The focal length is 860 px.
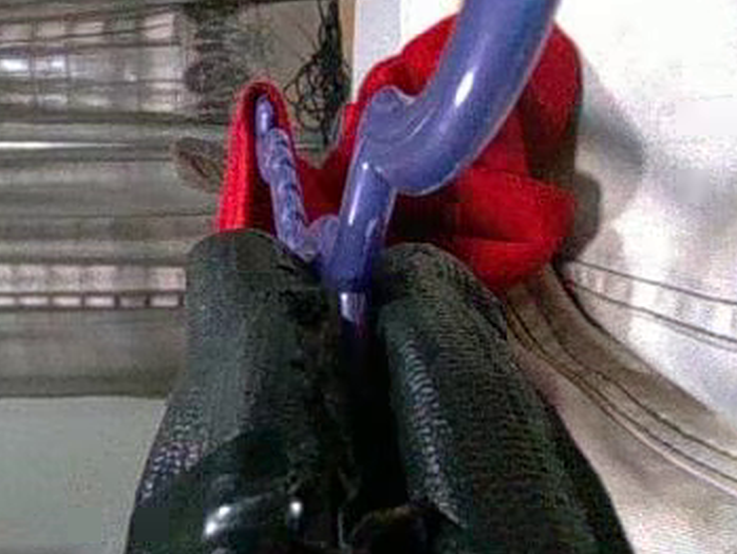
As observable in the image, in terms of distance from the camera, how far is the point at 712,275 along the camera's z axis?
162 mm

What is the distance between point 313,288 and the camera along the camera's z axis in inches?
3.24

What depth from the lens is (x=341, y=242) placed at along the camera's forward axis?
84mm

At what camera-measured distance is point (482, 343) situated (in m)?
0.075

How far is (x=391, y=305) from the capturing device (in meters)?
0.081

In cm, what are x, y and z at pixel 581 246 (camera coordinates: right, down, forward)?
(5.1, -0.8, 21.2)

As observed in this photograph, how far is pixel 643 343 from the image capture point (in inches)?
7.39

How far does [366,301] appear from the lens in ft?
0.280

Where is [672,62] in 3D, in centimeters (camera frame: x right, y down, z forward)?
(5.6, -4.0, 16.2)

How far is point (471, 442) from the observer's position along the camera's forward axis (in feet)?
0.216

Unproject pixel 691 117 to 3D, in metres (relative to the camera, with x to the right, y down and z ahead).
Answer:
(0.058, -0.029, 0.160)

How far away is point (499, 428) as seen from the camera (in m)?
0.067
